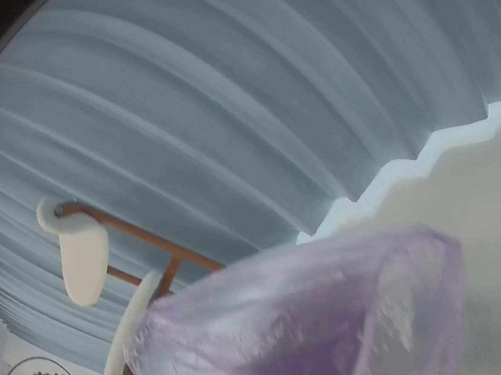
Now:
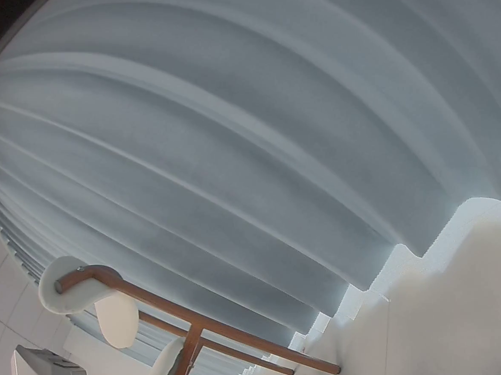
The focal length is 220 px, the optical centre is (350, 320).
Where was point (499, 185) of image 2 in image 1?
[409, 149]
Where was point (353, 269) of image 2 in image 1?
[304, 217]
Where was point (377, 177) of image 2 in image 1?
[325, 143]
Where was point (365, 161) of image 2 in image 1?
[318, 131]
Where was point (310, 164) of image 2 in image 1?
[280, 131]
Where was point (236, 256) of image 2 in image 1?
[206, 207]
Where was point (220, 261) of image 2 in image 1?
[185, 217]
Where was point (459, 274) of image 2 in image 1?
[383, 208]
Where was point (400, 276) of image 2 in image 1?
[340, 221]
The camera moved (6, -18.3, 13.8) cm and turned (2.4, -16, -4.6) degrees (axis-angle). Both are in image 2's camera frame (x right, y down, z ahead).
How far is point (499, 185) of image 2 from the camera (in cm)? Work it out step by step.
Same point in image 1: (409, 149)
Lens distortion: too large to triangulate
Depth ≈ 32.2 cm
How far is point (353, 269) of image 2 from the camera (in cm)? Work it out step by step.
Same point in image 1: (304, 217)
Lens distortion: too large to triangulate
Depth ≈ 55.8 cm
